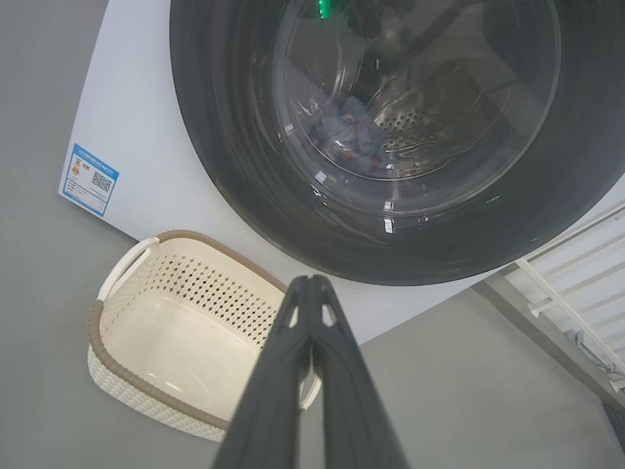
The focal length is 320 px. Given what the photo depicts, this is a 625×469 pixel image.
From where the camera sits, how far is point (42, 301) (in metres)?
0.418

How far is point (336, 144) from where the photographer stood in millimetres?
437

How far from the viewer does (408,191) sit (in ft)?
1.371

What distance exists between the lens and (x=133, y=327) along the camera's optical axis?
477 millimetres

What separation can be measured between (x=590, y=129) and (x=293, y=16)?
1.013 ft

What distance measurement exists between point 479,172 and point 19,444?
58.8 centimetres

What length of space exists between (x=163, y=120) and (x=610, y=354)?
6.558 feet

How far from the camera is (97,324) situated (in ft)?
1.113

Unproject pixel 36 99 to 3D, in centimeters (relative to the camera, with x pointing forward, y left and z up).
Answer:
(58.0, 51.7, 25.3)

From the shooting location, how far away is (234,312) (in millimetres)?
551

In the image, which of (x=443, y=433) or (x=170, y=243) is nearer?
(x=170, y=243)

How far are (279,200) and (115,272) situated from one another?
20.2cm

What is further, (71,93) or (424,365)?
(424,365)

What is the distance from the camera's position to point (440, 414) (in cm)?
76.5

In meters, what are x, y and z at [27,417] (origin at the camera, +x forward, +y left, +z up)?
(0.344, 0.314, -0.202)

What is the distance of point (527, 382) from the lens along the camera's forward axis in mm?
1161

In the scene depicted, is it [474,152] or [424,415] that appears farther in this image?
[424,415]

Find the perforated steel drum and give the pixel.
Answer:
(404,124)
